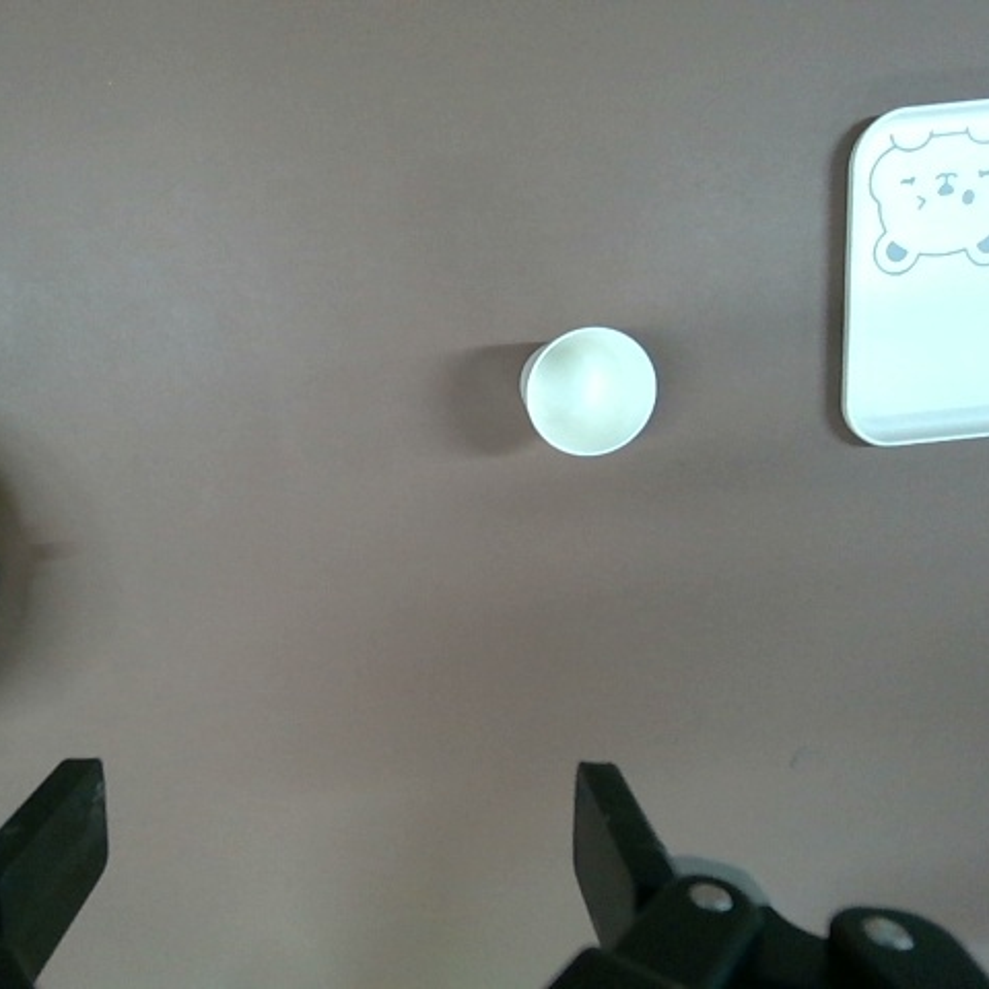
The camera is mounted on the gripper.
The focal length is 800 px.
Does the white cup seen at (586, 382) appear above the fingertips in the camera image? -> Yes.
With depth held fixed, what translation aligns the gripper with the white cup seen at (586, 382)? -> 0.133 metres right; 0.108 metres up.
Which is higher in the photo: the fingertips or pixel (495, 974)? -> The fingertips.
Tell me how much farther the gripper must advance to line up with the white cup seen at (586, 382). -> Around 0.350 metres.
